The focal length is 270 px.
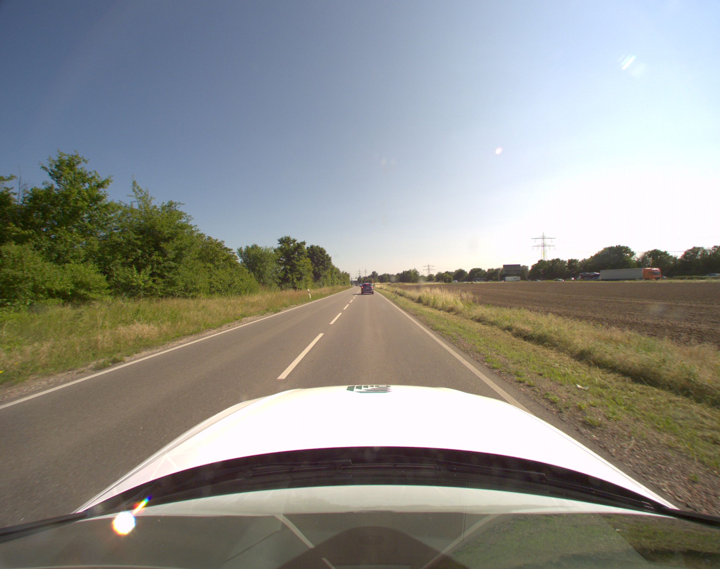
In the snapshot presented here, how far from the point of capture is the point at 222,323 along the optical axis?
10432mm

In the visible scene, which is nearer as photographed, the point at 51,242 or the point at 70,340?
the point at 70,340

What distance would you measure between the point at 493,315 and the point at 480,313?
1081mm

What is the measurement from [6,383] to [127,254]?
842 centimetres

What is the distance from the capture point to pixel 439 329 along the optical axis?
350 inches

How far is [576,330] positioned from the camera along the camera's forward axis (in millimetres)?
6942

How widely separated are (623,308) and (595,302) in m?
7.15

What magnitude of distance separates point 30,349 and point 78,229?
975cm

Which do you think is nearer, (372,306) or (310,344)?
(310,344)

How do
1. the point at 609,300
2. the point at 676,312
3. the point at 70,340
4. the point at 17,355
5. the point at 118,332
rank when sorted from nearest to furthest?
the point at 17,355 < the point at 70,340 < the point at 118,332 < the point at 676,312 < the point at 609,300

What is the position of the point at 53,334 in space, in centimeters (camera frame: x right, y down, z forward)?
(-823, 136, 711)

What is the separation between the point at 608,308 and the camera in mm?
18124

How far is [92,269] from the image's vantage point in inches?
388

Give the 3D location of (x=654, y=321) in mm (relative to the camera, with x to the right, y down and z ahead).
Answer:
(12759, 1660, 11897)

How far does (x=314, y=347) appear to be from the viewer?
6.52 meters

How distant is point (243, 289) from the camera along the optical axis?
64.5 ft

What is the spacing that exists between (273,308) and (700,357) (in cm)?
1697

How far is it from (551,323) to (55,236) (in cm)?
1766

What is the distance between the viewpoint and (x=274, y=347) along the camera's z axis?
649cm

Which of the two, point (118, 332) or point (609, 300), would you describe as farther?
point (609, 300)

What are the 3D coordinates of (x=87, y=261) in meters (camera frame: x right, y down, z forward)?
(-10.37, -0.77, 10.05)

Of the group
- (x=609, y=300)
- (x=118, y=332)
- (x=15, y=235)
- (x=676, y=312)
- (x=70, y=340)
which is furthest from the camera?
(x=609, y=300)

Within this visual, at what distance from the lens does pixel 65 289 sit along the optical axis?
8915mm
